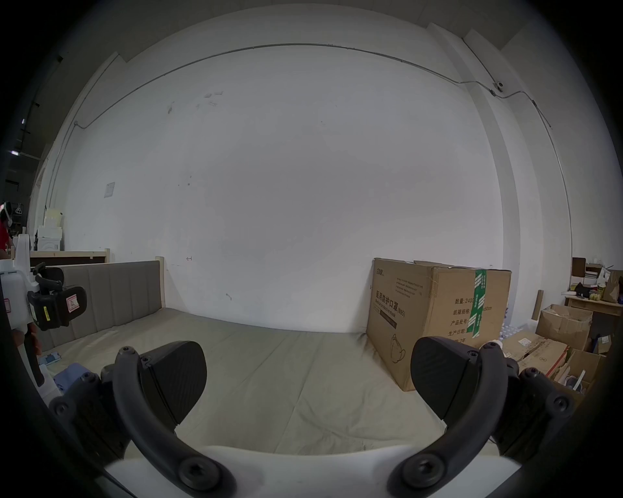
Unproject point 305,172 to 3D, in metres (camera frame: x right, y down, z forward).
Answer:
(-0.042, -0.497, 1.130)

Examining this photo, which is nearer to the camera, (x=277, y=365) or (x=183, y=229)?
(x=277, y=365)

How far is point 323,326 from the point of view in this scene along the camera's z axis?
1125mm

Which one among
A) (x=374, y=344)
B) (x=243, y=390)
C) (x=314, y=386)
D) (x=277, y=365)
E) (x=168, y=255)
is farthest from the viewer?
(x=168, y=255)

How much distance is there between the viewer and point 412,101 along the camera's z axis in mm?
1132

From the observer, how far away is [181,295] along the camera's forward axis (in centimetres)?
111.6

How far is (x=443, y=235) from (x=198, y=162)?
190.9 centimetres

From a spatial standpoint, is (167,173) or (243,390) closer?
(243,390)

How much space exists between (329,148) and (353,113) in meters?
0.399

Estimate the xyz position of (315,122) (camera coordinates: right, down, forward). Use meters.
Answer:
(0.028, -0.924, 1.132)

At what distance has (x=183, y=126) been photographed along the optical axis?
112.2 cm

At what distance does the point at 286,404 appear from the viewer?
46.0cm

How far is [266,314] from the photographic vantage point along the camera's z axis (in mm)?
1121

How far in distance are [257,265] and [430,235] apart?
47.05 inches

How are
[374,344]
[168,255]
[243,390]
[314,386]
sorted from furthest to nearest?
1. [168,255]
2. [374,344]
3. [314,386]
4. [243,390]

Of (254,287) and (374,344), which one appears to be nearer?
(374,344)

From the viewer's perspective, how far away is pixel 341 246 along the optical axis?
3.713ft

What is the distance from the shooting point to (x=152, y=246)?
1115 mm

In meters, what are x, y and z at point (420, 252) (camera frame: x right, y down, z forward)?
(0.752, 0.019, 1.133)

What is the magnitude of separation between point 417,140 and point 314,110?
834mm

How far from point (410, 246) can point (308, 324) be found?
2.786 ft

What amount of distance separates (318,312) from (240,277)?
545 mm

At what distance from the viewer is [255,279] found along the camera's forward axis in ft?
3.691
